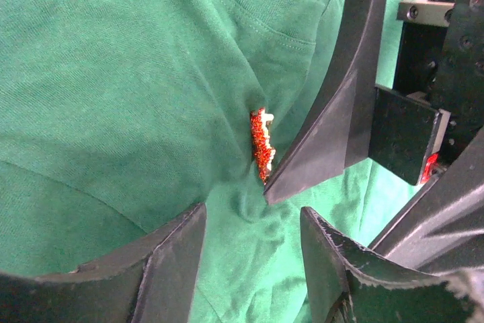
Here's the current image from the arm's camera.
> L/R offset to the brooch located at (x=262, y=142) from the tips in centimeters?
right: 0.4
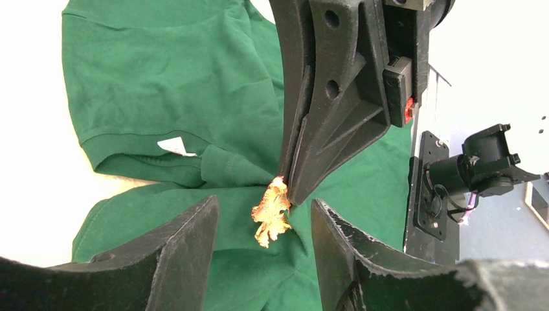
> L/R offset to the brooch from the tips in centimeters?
right: 0.4
